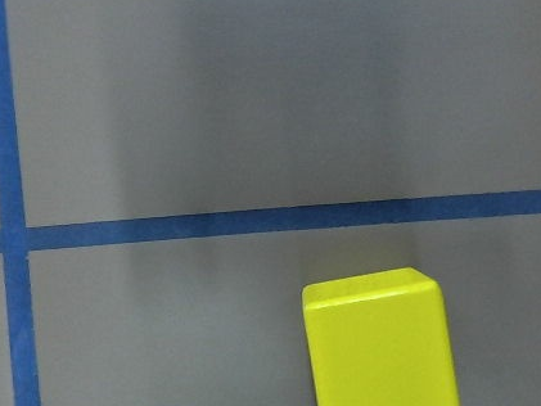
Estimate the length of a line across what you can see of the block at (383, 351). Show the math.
Actual size ≈ 4.9 cm
Edge pixels: (312, 362), (449, 341)
Size in pixels = √((449 - 312)² + (362 - 341)²) = 139 px
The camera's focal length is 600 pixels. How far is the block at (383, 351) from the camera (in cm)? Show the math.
Depth = focal length × actual size / size in pixels = 600 × 4.9 / 139 = 21.2 cm
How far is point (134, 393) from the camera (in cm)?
25.8
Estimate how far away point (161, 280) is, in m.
0.256
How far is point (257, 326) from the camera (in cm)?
25.7
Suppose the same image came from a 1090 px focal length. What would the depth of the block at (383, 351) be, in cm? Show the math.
Depth = focal length × actual size / size in pixels = 1090 × 4.9 / 139 = 38.4 cm
